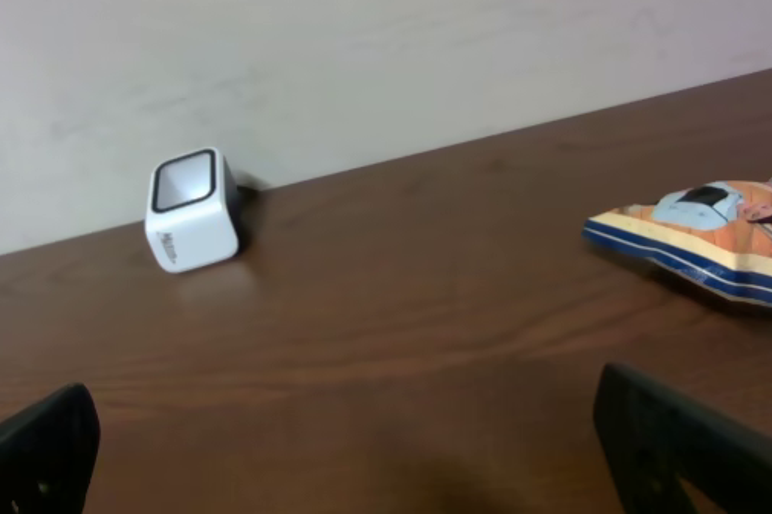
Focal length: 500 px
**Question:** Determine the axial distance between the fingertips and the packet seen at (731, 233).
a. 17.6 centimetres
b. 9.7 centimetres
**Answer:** a

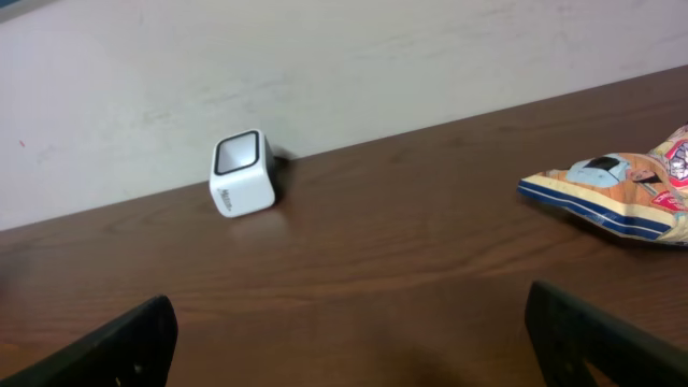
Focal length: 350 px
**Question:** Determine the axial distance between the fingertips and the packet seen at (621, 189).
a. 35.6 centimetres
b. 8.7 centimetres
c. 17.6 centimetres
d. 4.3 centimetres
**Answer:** c

